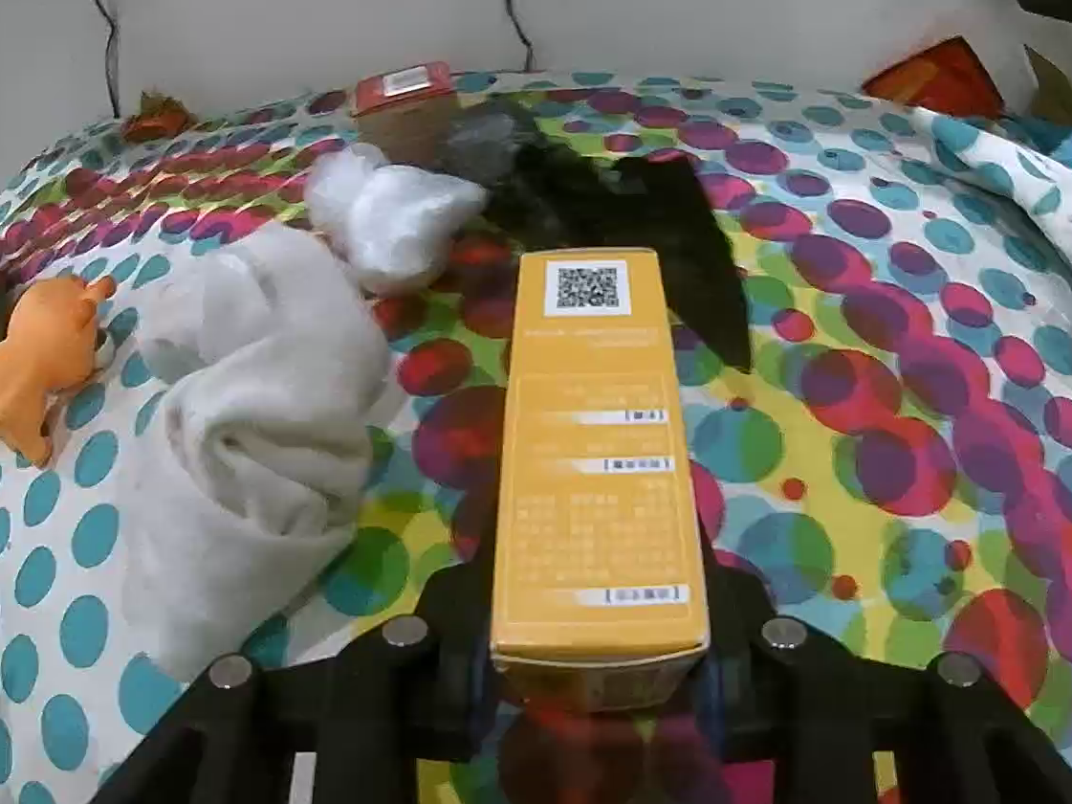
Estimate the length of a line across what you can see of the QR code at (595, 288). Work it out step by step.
Physical size ≈ 1.6 cm
Edge pixels: (546, 288), (628, 288)
Apparent size = 628 − 546 = 82 px
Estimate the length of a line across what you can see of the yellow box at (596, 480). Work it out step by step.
Physical size ≈ 2.9 cm
Edge pixels: (501, 480), (689, 480)
Apparent size = 689 − 501 = 188 px
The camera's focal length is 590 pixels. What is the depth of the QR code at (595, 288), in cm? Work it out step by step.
Distance from the camera = focal length × physical size / apparent size = 590 × 1.6 / 82 = 11.5 cm
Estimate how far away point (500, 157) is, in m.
0.188
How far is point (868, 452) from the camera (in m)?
0.147
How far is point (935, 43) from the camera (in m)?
0.272
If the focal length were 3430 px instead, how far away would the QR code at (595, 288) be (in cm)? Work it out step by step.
Distance from the camera = focal length × physical size / apparent size = 3430 × 1.6 / 82 = 66.9 cm
